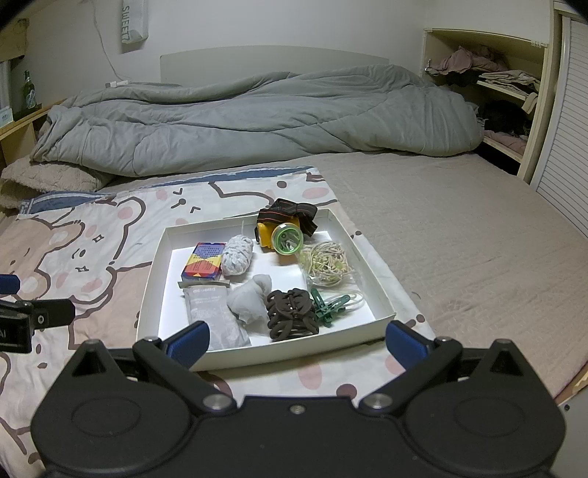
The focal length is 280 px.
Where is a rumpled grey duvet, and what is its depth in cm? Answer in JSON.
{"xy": [257, 121], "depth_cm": 79.6}
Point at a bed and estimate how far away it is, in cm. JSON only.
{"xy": [459, 235], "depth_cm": 54.8}
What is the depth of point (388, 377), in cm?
29.8
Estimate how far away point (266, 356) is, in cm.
29.6
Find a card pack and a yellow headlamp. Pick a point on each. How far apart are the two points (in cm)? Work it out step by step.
Card pack: pixel (204, 261), depth: about 42.8 cm
Yellow headlamp: pixel (281, 232), depth: about 42.6 cm
Difference across the image: about 13.5 cm
Depth difference = 42.8 - 42.6 = 0.2 cm
Straight-line distance = sqrt(difference across the image^2 + depth difference^2) = sqrt(13.5^2 + 0.2^2) = 13.5 cm
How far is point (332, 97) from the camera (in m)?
0.96
